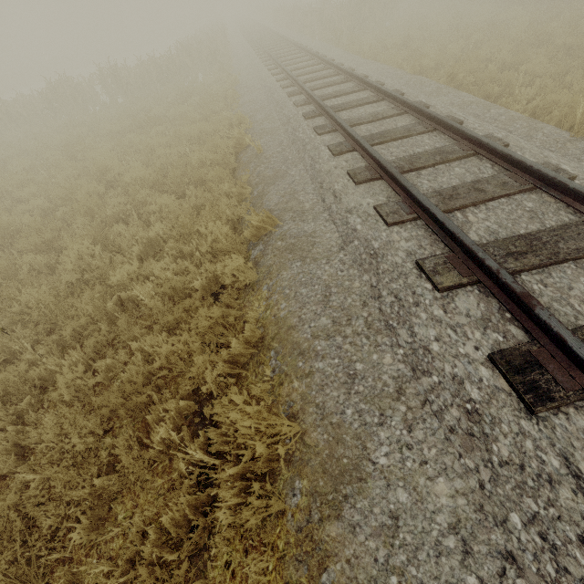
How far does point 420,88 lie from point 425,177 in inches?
204

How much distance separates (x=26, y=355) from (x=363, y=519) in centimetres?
443

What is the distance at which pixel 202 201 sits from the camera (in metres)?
5.75

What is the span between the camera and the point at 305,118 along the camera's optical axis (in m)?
7.21

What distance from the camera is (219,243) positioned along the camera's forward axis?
15.7 feet

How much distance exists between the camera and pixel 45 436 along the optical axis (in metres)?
2.88

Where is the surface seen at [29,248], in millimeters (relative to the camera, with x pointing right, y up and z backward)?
(-4885, 807, -5438)

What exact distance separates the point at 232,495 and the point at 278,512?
0.40 m

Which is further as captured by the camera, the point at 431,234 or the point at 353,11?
the point at 353,11

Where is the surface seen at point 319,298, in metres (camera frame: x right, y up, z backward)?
(0.32, -0.08, -3.31)

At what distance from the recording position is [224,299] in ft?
12.8

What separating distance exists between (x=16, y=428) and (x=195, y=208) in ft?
14.2

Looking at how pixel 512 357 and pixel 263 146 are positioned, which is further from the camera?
pixel 263 146

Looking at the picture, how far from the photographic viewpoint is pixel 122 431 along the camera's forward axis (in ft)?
10.2

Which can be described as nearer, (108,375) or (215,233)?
(108,375)

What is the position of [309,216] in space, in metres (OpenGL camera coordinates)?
(0.27, 1.16, -4.50)

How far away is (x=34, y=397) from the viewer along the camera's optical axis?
360 cm

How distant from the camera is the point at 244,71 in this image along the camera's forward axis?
1420 centimetres

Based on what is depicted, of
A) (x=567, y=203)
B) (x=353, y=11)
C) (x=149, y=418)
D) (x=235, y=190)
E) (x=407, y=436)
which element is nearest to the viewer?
(x=407, y=436)

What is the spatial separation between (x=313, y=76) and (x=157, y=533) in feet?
40.1

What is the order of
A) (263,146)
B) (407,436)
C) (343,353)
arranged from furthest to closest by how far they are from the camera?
(263,146) > (343,353) > (407,436)
